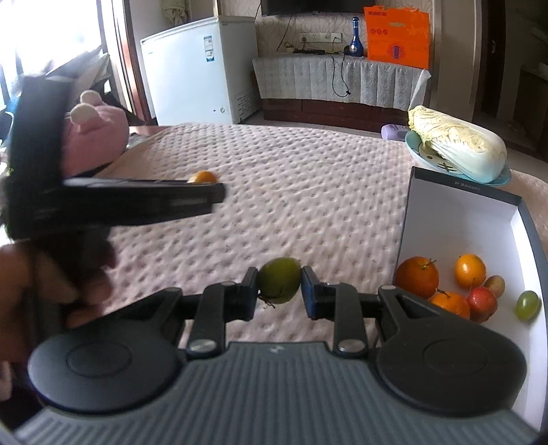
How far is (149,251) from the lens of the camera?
10.45 inches

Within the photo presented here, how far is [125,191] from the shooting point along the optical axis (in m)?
0.107

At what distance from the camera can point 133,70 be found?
176.7 cm

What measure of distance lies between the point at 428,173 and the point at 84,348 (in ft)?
1.140

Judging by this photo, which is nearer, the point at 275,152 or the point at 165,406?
the point at 165,406

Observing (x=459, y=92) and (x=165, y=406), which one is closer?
(x=165, y=406)

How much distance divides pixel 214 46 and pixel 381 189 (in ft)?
5.417

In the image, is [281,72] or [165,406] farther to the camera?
[281,72]

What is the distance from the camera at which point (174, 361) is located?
0.047 metres

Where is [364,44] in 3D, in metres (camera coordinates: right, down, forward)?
(0.644, -1.234, 1.516)

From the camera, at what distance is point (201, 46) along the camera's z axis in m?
1.458

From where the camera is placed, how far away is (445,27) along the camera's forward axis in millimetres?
1183

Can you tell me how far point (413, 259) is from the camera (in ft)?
0.614

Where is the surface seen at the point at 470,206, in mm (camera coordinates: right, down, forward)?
(250, -4, 262)

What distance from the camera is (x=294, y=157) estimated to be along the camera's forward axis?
0.412m

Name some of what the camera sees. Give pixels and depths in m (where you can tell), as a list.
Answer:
- green fruit (279,280): 0.123 m
- grape (527,305)
- red fruit (482,303): 0.145 m

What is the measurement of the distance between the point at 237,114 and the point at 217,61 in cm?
44.7

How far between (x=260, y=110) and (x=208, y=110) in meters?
0.484
